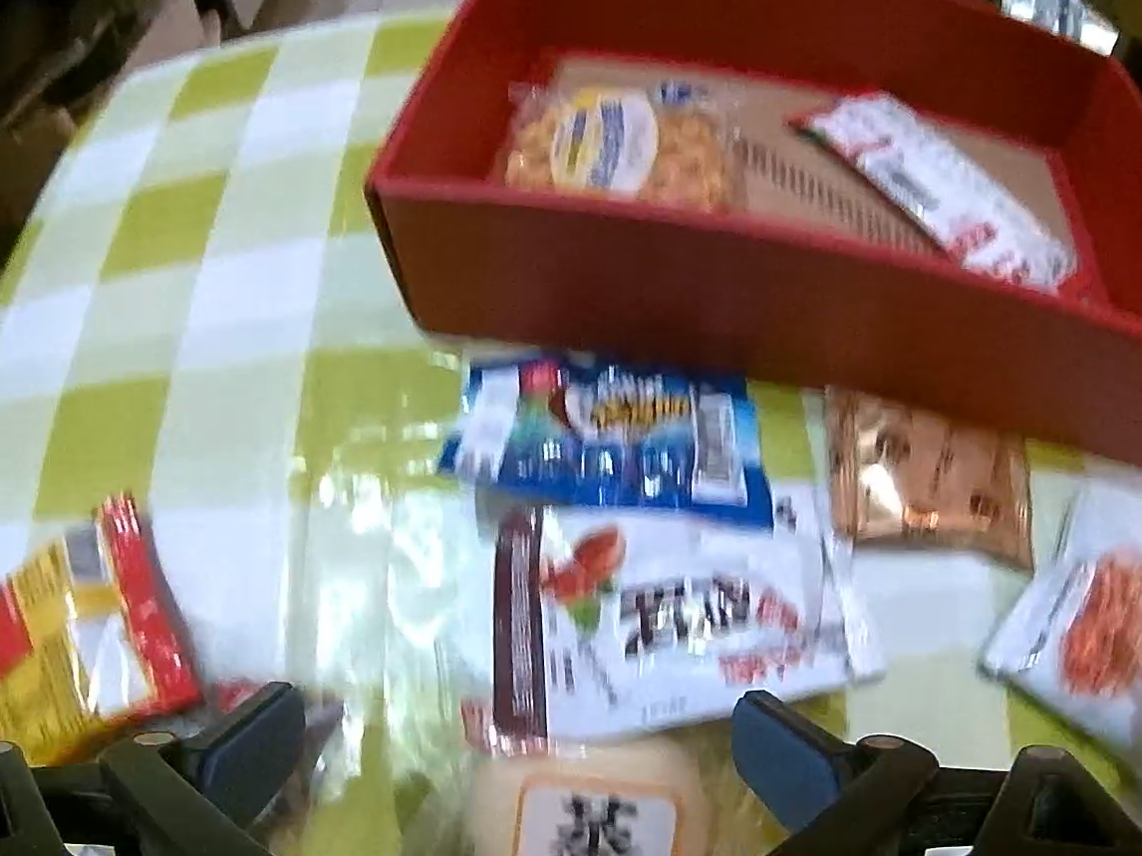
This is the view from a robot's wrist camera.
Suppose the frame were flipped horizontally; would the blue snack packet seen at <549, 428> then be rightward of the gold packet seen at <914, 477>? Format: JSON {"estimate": "yes"}
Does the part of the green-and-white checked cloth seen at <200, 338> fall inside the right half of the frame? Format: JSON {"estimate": "no"}
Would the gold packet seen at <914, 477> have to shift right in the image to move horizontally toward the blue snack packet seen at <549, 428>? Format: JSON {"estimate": "no"}
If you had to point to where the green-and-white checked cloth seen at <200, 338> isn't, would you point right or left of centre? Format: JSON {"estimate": "right"}
